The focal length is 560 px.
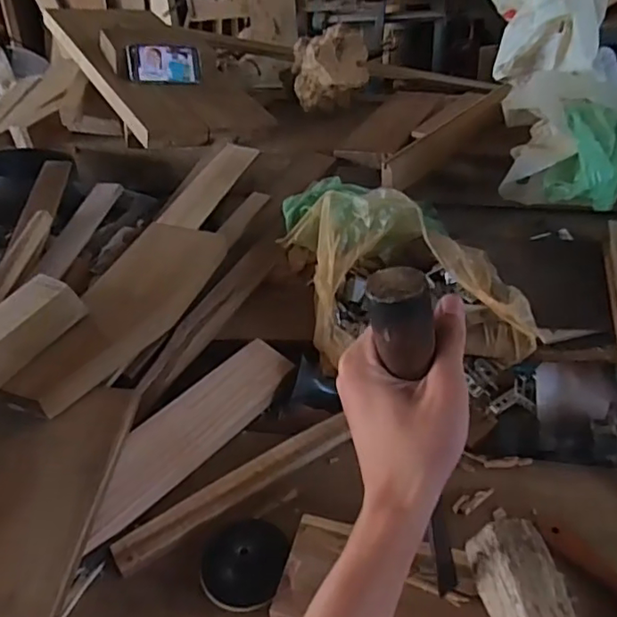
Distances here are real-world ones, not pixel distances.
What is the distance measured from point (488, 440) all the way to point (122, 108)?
0.880 metres

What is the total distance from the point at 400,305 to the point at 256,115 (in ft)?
3.076

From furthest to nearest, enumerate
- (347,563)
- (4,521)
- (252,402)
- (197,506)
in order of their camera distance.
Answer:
(252,402)
(197,506)
(4,521)
(347,563)

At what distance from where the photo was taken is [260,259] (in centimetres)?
82.1

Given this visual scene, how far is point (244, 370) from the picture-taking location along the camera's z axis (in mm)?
703

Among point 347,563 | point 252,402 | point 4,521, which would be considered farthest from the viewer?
point 252,402

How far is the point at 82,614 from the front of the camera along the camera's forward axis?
1.737ft

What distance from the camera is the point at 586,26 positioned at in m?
0.829

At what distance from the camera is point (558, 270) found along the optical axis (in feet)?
2.622

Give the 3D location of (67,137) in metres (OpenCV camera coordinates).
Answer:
(-0.524, -0.371, 1.226)

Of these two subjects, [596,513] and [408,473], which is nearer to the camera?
[408,473]

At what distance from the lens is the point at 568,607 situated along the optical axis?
42.1 cm

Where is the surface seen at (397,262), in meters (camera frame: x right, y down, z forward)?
(0.129, -0.067, 0.821)

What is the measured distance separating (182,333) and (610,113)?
0.710 m

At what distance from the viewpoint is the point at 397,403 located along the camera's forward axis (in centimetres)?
31.5

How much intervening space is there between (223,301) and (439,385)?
1.671ft

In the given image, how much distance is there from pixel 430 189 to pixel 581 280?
15.21 inches

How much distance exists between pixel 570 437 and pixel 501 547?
0.748 feet

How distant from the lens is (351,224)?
75.9 cm

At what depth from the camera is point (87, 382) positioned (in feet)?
2.109

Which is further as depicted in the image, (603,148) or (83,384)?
(603,148)

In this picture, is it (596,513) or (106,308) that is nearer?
(596,513)

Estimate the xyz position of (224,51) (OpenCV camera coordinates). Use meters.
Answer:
(-0.195, -0.594, 1.302)
